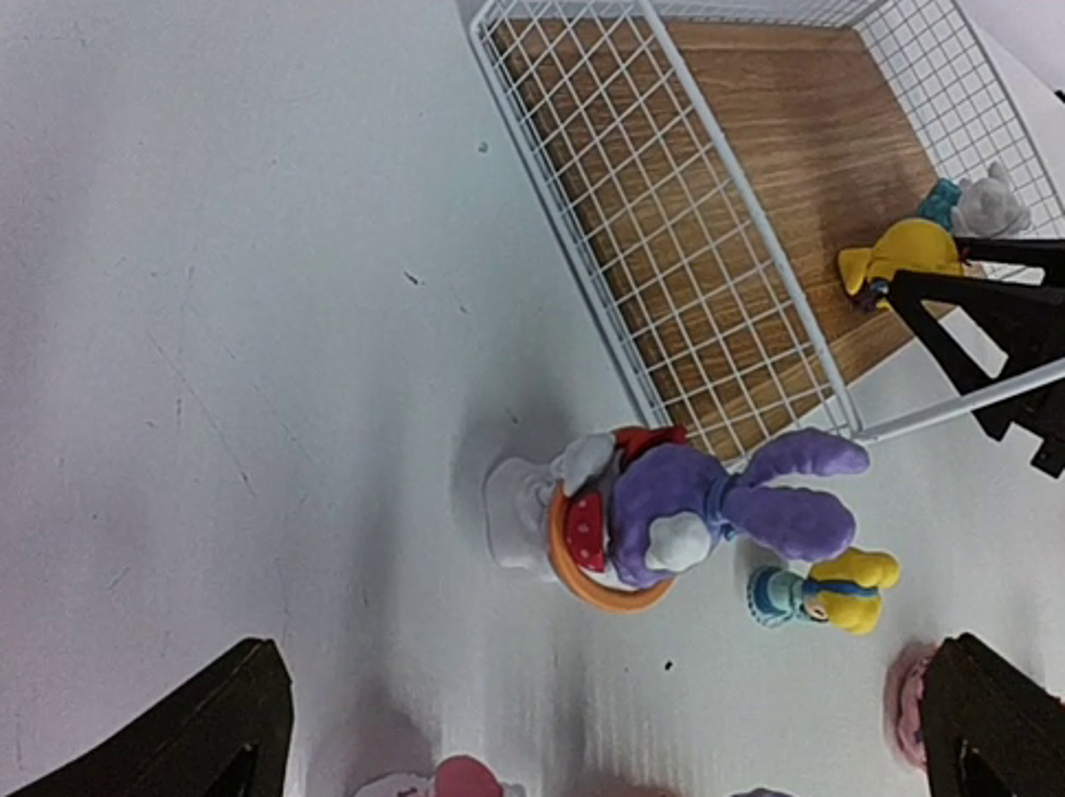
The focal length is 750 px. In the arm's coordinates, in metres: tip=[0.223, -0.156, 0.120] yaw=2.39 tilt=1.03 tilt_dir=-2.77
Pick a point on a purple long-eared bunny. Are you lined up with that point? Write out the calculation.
Purple long-eared bunny: pixel (677, 479)
Where the gripper would land, going straight down: (350, 652)
Gap right in the picture ≈ 0.054 m
Gap up in the picture ≈ 0.045 m
Picture right, in the arm's axes = (cos(yaw), sin(yaw)) = (cos(2.39), sin(2.39)) = (-0.731, 0.683)
Picture up, in the arm's axes = (-sin(yaw), cos(yaw)) = (-0.683, -0.731)
Move = gap right * picture right + gap up * picture up = 0.054 * (-0.731, 0.683) + 0.045 * (-0.683, -0.731) = (-0.070, 0.004) m
New position = tip + move = (0.223, -0.156) + (-0.070, 0.004) = (0.153, -0.152) m
Distance to move = sqrt((-0.070)^2 + 0.004^2) = 0.070 m
Lined up (within 0.02 m)? 0.070 >= 0.02, so no
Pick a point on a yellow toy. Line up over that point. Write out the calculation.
Yellow toy: pixel (921, 244)
Where the gripper would land, going straight down: (350, 652)
Gap right in the picture ≈ 0.201 m
Gap up in the picture ≈ 0.162 m
Picture right, in the arm's axes = (cos(yaw), sin(yaw)) = (cos(2.39), sin(2.39)) = (-0.731, 0.683)
Picture up, in the arm's axes = (-sin(yaw), cos(yaw)) = (-0.683, -0.731)
Move = gap right * picture right + gap up * picture up = 0.201 * (-0.731, 0.683) + 0.162 * (-0.683, -0.731) = (-0.258, 0.019) m
New position = tip + move = (0.223, -0.156) + (-0.258, 0.019) = (-0.035, -0.137) m
Distance to move = sqrt((-0.258)^2 + 0.019^2) = 0.259 m
Lined up before the move (within 0.02 m)? 0.259 >= 0.02, so no
